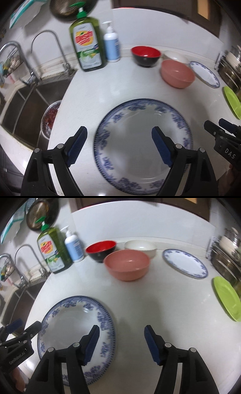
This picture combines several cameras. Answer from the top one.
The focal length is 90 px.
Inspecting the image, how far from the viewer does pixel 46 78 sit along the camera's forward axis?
40.2cm

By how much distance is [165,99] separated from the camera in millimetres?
239

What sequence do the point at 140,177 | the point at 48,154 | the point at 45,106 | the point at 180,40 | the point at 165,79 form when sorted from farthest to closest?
the point at 45,106 > the point at 180,40 > the point at 165,79 > the point at 140,177 > the point at 48,154

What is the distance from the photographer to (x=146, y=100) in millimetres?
220

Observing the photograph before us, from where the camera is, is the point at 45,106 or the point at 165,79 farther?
the point at 45,106

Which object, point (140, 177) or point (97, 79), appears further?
point (97, 79)

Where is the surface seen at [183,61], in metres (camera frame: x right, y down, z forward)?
(0.301, -0.192, 0.326)

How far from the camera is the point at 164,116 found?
0.653 feet

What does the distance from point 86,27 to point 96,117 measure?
0.921 ft

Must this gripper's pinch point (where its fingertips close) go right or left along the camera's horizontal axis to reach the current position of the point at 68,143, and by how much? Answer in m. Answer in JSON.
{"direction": "left", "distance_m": 0.047}

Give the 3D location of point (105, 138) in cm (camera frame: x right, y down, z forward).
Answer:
(-2.9, 7.2, 17.3)

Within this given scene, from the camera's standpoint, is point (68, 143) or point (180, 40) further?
point (180, 40)

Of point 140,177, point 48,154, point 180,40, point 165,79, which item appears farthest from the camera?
point 180,40

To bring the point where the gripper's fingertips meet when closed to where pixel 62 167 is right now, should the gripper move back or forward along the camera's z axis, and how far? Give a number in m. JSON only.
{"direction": "back", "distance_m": 0.087}

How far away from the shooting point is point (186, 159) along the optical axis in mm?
49

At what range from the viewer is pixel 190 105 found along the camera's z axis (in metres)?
0.217

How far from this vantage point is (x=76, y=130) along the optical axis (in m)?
0.201

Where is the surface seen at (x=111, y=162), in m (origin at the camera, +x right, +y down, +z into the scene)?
(-0.014, 0.111, 0.147)

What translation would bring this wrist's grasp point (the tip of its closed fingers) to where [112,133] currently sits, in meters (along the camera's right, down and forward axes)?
(-0.015, 0.029, 0.051)

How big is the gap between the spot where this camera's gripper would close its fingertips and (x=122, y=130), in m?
0.064

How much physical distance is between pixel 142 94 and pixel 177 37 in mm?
370

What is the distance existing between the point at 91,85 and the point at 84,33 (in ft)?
0.599

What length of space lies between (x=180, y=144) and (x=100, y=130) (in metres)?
0.178

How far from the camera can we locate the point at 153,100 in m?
0.219

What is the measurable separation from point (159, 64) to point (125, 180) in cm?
42.3

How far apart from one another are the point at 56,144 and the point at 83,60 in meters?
0.291

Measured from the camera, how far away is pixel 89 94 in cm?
27.1
